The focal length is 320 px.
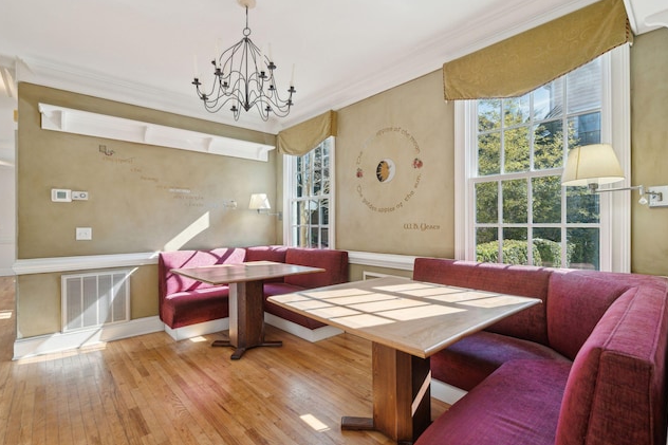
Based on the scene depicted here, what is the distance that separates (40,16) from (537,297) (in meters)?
4.12

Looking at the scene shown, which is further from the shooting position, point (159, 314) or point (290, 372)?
point (159, 314)

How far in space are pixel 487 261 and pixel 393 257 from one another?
88 centimetres

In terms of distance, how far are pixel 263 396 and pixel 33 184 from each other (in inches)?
120

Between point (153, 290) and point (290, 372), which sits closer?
point (290, 372)

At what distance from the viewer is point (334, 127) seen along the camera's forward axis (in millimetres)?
3932

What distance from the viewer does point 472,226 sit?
9.00 ft

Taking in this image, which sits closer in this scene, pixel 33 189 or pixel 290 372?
pixel 290 372

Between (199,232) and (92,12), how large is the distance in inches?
96.7

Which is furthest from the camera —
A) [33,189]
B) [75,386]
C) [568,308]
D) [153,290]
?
[153,290]

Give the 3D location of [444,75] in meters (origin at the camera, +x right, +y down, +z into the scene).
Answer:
(0.96, -1.28, 2.78)

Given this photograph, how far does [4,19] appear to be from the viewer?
244 centimetres

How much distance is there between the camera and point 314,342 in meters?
3.25

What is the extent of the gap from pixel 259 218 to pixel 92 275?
6.92 ft

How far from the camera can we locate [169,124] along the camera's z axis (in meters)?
3.94

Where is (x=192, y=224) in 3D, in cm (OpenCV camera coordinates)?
(-181, 3, 409)

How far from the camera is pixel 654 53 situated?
6.31 ft

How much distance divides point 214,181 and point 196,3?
234 centimetres

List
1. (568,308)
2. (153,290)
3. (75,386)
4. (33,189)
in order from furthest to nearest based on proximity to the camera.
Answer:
1. (153,290)
2. (33,189)
3. (75,386)
4. (568,308)

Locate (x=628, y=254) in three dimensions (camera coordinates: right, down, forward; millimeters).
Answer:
(1829, 197, 1994)

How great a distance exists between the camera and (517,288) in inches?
86.6

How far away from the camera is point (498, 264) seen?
2406 millimetres

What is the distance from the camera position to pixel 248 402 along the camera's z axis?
7.24 feet
